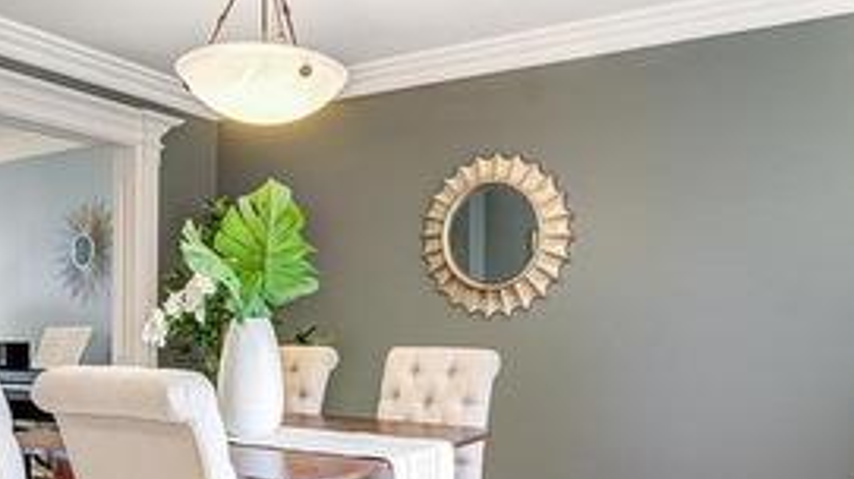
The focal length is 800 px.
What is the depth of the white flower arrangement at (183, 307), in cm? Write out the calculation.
Edges: (143, 340), (215, 283)
Real span ≈ 27.3 cm
Span in the image = √((215 − 143)² + (340 − 283)²) = 92 px
Distance = focal length × real span ÷ span in the image = 800 × 27.3 ÷ 92 = 237.4 cm
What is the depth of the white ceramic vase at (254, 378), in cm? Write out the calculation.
Edges: (245, 318), (253, 438)
Real span ≈ 37.6 cm
Span in the image = √((253 − 245)² + (438 − 318)²) = 120 px
Distance = focal length × real span ÷ span in the image = 800 × 37.6 ÷ 120 = 250.7 cm
